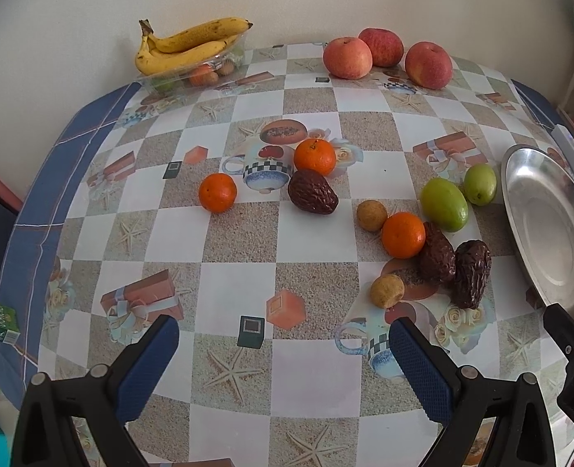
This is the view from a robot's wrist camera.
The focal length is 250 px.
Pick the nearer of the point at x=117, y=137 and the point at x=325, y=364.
The point at x=325, y=364
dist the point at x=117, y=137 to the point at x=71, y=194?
About 11.8 centimeters
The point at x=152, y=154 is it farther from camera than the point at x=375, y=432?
Yes
